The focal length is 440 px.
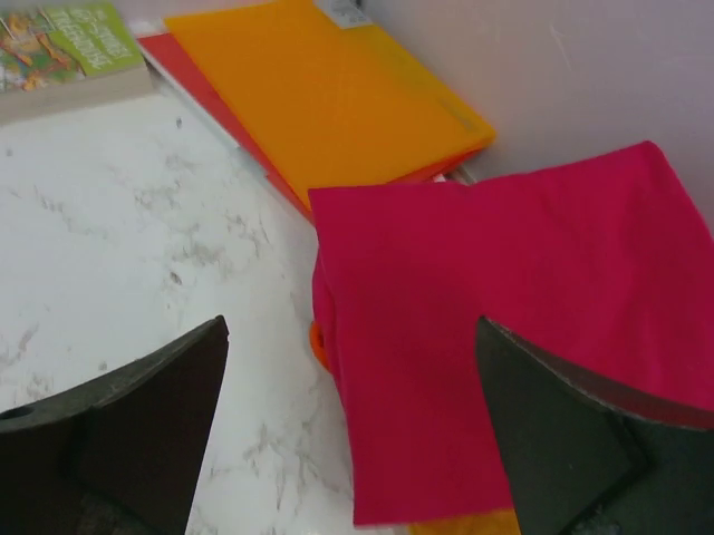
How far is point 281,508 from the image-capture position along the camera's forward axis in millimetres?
271

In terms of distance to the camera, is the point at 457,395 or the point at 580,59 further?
the point at 580,59

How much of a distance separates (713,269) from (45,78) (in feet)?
1.780

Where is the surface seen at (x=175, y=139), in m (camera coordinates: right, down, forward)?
(-0.170, -0.122, 0.412)

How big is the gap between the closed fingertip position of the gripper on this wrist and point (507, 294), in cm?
16.3

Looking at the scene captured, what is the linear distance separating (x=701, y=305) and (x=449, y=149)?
10.15 inches

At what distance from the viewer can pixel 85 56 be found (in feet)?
1.343

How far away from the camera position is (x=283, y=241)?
1.228ft

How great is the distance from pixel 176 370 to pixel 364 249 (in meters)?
0.195

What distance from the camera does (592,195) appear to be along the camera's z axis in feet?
0.986

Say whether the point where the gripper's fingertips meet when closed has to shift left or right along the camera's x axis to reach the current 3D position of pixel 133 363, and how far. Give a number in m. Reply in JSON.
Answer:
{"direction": "left", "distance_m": 0.051}

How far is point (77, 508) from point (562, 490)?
0.089 m

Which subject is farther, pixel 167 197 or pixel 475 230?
pixel 167 197

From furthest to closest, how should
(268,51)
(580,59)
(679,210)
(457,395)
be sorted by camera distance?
(268,51)
(580,59)
(679,210)
(457,395)

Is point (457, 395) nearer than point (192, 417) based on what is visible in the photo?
No

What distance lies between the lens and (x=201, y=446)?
12.4 cm

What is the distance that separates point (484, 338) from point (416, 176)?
309mm

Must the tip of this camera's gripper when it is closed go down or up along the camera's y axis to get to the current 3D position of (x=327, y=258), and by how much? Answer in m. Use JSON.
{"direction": "up", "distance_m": 0.028}

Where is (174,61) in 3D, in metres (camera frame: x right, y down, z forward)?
(-0.185, -0.213, 0.445)

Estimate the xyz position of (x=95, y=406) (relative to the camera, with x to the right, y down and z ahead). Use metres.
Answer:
(-0.047, 0.025, 0.078)

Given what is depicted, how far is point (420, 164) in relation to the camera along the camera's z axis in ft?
1.398

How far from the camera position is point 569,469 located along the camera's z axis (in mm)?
85

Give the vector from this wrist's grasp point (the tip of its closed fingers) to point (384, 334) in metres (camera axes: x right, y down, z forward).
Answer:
(0.020, 0.020, 0.121)

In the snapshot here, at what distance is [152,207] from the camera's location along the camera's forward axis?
1.210 ft

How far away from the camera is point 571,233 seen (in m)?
0.293

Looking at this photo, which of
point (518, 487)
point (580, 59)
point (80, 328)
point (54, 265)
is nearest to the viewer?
point (518, 487)

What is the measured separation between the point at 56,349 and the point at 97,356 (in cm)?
2.8
